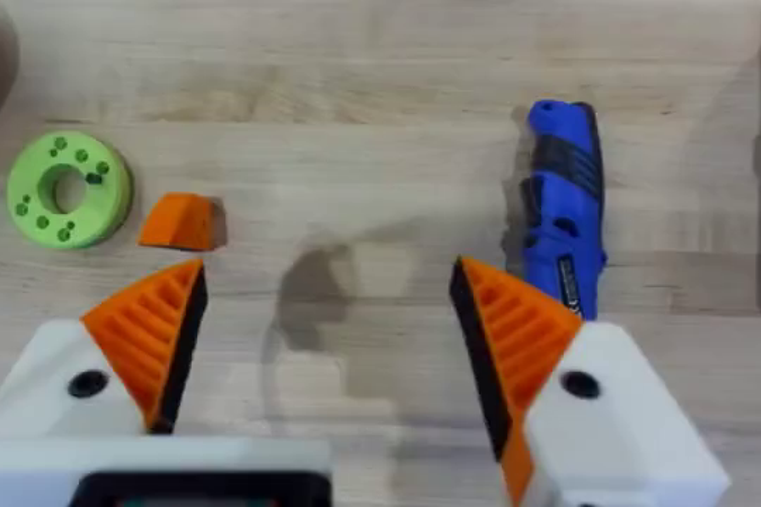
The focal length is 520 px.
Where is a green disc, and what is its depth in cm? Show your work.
Pixel: (64, 152)
Opposite edges: (7, 190), (131, 190)
Size in pixels = 131 − 7 = 124 px
Physical size ≈ 9.1 cm
Depth = focal length × physical size / size in pixels = 520 × 9.1 / 124 = 38.2 cm
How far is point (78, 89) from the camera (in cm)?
40.7
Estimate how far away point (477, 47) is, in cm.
39.2
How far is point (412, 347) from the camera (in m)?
0.383
